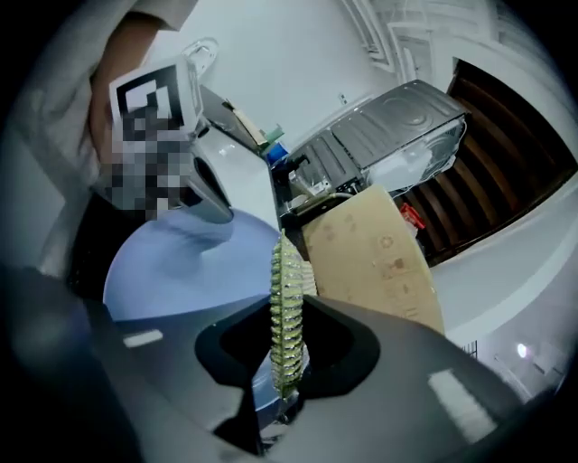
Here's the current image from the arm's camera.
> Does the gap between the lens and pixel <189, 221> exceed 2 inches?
yes
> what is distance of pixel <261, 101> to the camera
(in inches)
62.3 inches
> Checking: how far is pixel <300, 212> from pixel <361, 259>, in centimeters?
25.7 centimeters
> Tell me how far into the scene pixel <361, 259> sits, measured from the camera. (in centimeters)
33.8 centimeters
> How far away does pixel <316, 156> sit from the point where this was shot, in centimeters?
85.8 centimeters
